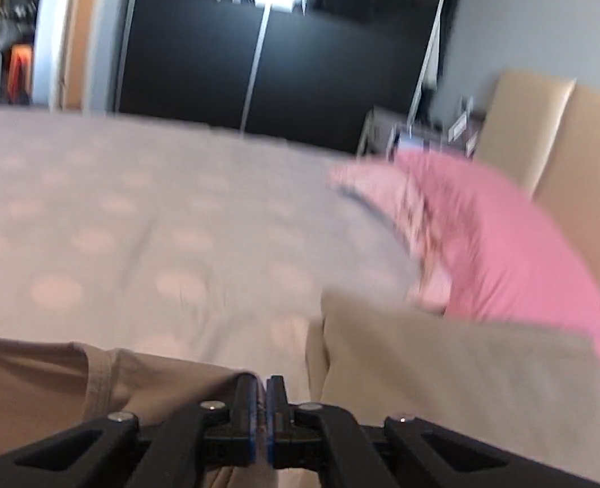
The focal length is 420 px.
What's the depth of the surface at (104, 33) in this frame? Measure in centimetres. Just the number.
=> 191.4
Depth reading at the surface at (392, 437)? Measure in centimetres. Just the number.
=> 8.0
Range to the surface at (540, 204)? Measure in centimetres. Just the number.
=> 111.1
Find the distance between the surface at (108, 346) and the camera. Measure in centimetres. Just the number.
=> 43.2
Could you work out the distance between the surface at (510, 380) and the surface at (174, 115)? Measure in centimetres. Just the number.
=> 217.4
Estimate the distance from the camera to the surface at (510, 380). Measure in centimetres. Just the number.
=> 44.8
Not the pixel distance, the real one: how far is the surface at (108, 346) from the surface at (125, 57)? Measure in centimetres. Just the number.
=> 210.0
Please determine how far apart the surface at (392, 437) and the surface at (104, 33) are. Measure in centimetres. Just the number.
=> 243.4
